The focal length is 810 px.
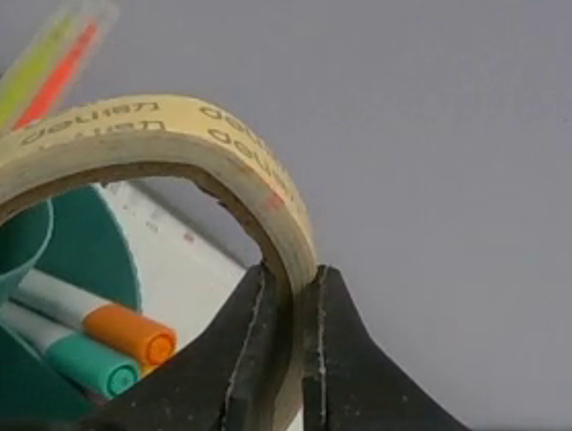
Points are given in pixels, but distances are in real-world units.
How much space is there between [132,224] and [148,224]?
0.045ft

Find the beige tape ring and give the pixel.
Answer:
[142, 124]

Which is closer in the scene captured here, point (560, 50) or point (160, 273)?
point (560, 50)

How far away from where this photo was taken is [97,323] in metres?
0.233

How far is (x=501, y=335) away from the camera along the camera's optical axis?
0.496 m

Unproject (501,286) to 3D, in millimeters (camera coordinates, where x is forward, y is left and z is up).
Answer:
(477, -129, -42)

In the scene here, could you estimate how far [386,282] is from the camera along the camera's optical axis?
0.493 m

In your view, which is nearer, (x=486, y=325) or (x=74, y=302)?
(x=74, y=302)

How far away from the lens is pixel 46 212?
0.767 ft

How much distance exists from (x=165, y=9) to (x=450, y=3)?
0.152 m

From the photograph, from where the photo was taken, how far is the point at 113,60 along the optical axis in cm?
45.7

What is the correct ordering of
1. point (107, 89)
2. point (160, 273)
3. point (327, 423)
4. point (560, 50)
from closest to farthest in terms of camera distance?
1. point (327, 423)
2. point (560, 50)
3. point (160, 273)
4. point (107, 89)

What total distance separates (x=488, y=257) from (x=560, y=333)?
70mm

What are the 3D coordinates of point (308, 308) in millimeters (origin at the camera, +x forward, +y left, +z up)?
(133, -4, -15)

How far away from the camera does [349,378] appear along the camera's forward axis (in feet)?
0.303

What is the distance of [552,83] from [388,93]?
0.086 metres

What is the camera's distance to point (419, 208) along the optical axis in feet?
1.516

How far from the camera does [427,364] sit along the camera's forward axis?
20.43 inches
